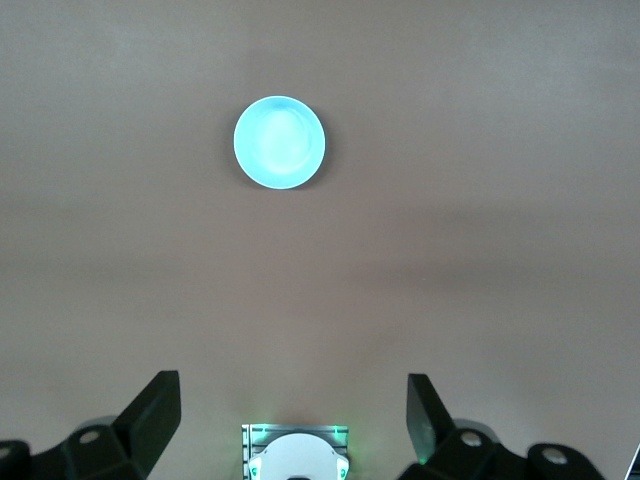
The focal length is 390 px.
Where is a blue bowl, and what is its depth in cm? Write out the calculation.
Pixel: (279, 141)
Edge pixels: (279, 96), (279, 189)
Apparent size = 189 - 96 = 93 px
True size ≈ 12.4 cm
Depth = focal length · true size / apparent size = 390 · 12.4 / 93 = 52.0 cm
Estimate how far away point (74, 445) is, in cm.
10.1
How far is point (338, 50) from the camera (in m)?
0.518
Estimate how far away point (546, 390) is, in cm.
70.8
